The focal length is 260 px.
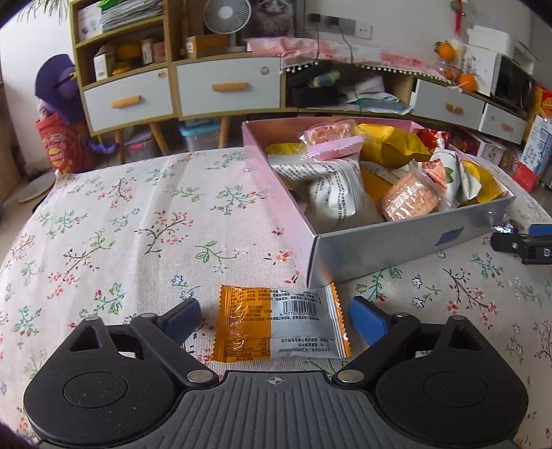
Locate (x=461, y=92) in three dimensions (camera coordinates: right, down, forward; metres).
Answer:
(0.817, -0.645, 0.776)

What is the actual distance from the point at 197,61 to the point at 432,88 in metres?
0.899

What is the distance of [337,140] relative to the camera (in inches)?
6.39

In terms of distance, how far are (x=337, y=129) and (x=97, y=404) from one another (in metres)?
0.195

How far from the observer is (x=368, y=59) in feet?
2.405

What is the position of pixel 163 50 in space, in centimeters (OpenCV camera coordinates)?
(-42.6, -70.9, 71.0)

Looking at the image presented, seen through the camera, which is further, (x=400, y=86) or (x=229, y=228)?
(x=400, y=86)

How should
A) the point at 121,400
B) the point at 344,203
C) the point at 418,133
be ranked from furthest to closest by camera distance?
the point at 418,133 > the point at 344,203 > the point at 121,400

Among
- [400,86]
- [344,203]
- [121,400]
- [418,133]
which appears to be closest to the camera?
[121,400]

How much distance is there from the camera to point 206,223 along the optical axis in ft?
0.676

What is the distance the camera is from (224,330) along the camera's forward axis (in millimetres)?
134

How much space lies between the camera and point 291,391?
5.5 cm

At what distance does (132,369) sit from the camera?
56 millimetres

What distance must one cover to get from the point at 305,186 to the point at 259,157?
0.050 meters

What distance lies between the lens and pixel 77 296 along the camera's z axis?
0.487 feet

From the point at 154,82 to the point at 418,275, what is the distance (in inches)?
36.54

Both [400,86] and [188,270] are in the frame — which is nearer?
[188,270]

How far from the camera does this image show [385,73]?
0.858 m

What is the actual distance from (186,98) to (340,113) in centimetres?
56.9

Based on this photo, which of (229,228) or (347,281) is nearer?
(347,281)

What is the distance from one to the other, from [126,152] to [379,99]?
103.5 cm

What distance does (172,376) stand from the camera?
6.0 centimetres

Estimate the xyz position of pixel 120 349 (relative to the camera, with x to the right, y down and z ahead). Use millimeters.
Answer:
(-61, 43, 80)
